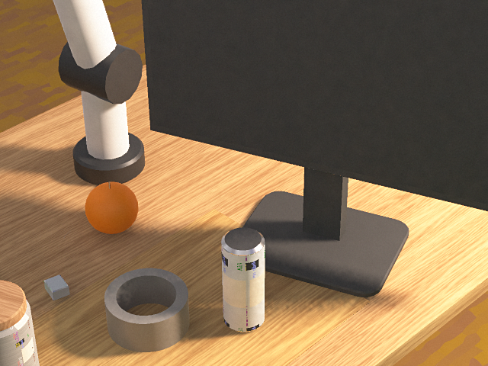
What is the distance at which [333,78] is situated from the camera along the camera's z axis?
4.706 ft

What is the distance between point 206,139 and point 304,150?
0.477 ft

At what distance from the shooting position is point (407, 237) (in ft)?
5.26

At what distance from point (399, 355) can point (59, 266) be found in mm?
476

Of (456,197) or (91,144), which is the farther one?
(91,144)

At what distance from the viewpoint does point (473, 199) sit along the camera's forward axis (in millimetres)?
1449

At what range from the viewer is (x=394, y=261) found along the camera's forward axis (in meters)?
1.56

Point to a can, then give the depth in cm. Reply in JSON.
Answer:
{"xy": [243, 279], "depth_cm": 140.3}

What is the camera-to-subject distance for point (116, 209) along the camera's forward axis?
1583mm

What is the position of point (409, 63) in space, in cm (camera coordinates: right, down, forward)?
(19.9, -14.3, 137.8)

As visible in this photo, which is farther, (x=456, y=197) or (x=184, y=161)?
(x=184, y=161)

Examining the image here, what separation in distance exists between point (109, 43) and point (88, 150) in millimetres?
192

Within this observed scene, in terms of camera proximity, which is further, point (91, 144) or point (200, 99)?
point (91, 144)

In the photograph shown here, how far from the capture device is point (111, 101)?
163.2cm

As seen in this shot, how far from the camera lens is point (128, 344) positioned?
56.34 inches

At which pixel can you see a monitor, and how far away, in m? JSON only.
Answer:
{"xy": [329, 113], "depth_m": 1.467}

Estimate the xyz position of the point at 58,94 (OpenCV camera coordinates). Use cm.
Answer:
(-56.9, -27.2, 352.8)

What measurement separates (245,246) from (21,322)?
281 mm

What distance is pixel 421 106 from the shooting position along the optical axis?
1404 millimetres
